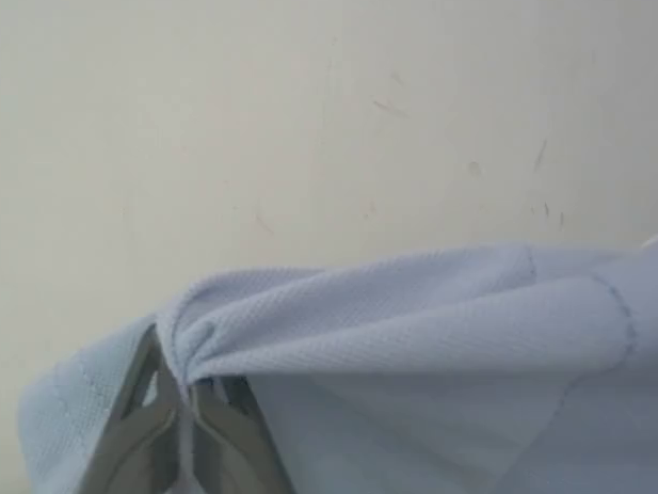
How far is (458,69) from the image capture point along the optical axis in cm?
48.1

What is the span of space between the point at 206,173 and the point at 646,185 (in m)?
0.42

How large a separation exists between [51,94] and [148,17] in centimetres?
10.3

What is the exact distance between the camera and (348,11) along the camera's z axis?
1.444 feet

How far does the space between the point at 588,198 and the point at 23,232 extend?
0.53m

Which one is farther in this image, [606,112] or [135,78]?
[606,112]

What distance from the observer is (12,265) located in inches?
17.54

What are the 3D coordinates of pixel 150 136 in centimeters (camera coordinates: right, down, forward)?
(-15.3, -9.6, 43.6)

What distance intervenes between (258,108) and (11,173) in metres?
0.23

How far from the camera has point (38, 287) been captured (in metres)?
0.46

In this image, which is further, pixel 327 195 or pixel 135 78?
pixel 327 195

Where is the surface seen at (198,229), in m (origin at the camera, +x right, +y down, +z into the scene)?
(-0.121, -0.015, 0.478)

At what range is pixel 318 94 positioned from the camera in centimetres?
45.9

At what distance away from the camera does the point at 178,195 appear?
18.18 inches

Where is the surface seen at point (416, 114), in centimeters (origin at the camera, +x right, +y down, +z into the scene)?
(7.2, -11.4, 48.7)

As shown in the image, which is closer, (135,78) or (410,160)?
(135,78)

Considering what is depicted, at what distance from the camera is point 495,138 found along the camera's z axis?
0.51 meters

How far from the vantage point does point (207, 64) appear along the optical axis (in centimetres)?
42.7

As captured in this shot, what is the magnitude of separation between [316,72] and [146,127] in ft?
0.49

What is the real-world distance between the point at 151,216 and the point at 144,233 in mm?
19

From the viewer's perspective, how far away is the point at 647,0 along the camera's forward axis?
497 mm
